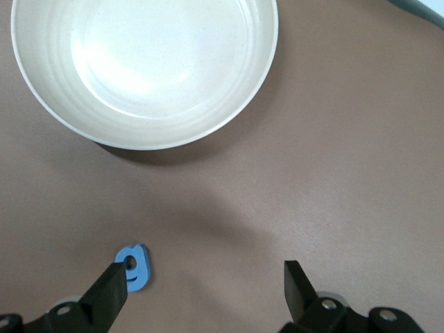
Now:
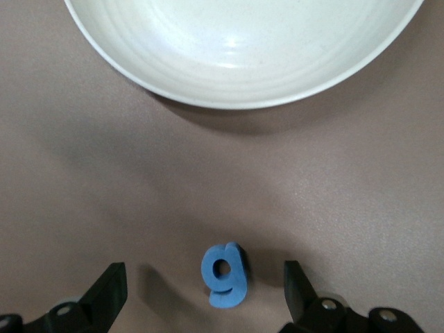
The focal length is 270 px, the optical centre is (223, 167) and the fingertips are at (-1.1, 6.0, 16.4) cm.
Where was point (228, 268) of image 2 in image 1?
[135, 261]
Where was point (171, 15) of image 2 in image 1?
[101, 77]
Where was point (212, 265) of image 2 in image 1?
[123, 259]
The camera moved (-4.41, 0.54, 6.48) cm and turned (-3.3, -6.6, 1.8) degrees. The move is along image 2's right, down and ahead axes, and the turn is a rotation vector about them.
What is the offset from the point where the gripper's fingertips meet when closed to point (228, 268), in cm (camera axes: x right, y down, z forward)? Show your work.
Same point in image 1: (135, 261)
Lens distortion: small
With the camera's turn undone = (135, 261) rotated by (3.3, 6.6, -1.8) degrees = (172, 244)
Shift in x = 172 − 228 = -56 px
Pixels from centre = 172 − 223 = -51 px
Depth = (focal length × move right − pixels from centre × move ahead) ÷ shift = (270 × (-4.41) − (-51) × 6.48) ÷ (-56) = (-1190.7 − (-330.48)) ÷ (-56) = -860.22 ÷ (-56) = 15.4 cm
Right of the camera = (x − centre x) × depth ÷ focal length = (228 − 223) × 15.4 ÷ 270 = 0.3 cm
Down from the camera = (y − centre y) × depth ÷ focal length = (268 − 167) × 15.4 ÷ 270 = 5.8 cm
Offset = (right, down, depth) − fingertips = (0.3, 5.8, 15.4) − (-1.1, 6.0, 16.4) = (1.4, -0.2, -1.0) cm
Between the fingers? yes
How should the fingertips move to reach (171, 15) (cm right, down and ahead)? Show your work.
Same point in image 1: (101, 77)
Lens distortion: small
With the camera's turn undone = (101, 77) rotated by (3.3, 6.6, -1.8) degrees = (132, 67)
Shift in y = 67 − 15 = 52 px
Pixels from centre = 67 − 167 = -100 px
Depth = (focal length × move down − pixels from centre × move ahead) ÷ shift = (270 × 0.54 − (-100) × 6.48) ÷ 52 = (145.8 − (-648)) ÷ 52 = 793.8 ÷ 52 = 15.3 cm
Right of the camera = (x − centre x) × depth ÷ focal length = (171 − 223) × 15.3 ÷ 270 = -2.9 cm
Down from the camera = (y − centre y) × depth ÷ focal length = (15 − 167) × 15.3 ÷ 270 = -8.6 cm
Offset = (right, down, depth) − fingertips = (-2.9, -8.6, 15.3) − (-1.1, 6.0, 16.4) = (-1.8, -14.6, -1.1) cm
Between the fingers? no
